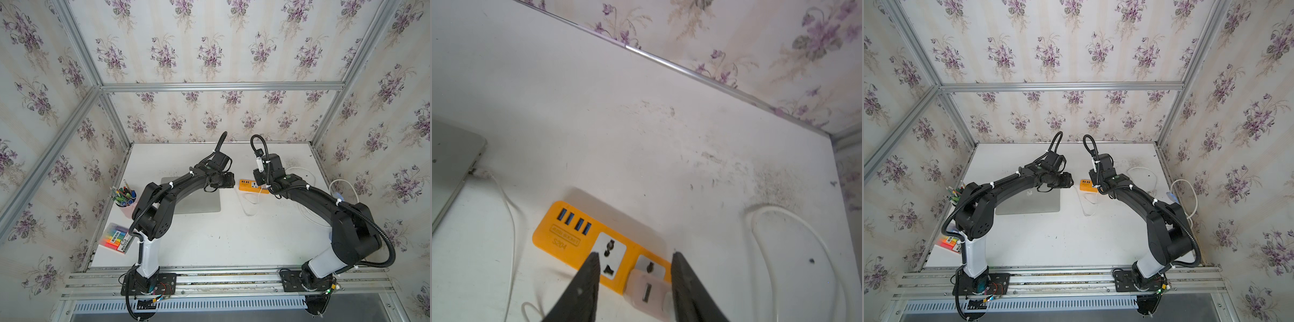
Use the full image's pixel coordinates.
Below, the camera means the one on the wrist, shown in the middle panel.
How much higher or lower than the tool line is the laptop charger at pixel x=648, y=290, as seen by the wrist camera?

In the gripper's own frame, the laptop charger at pixel x=648, y=290's up/down displacement from the approach line is 71 mm down.

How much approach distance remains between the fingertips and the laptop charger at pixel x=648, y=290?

Looking down the gripper's axis, the fingertips are behind the laptop charger at pixel x=648, y=290 by 28 mm.

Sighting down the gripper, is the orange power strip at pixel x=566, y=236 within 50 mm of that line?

No

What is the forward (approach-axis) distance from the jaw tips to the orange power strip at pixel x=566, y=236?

Counting only the direction the gripper points, the orange power strip at pixel x=566, y=236 is ahead of the jaw tips by 76 mm.

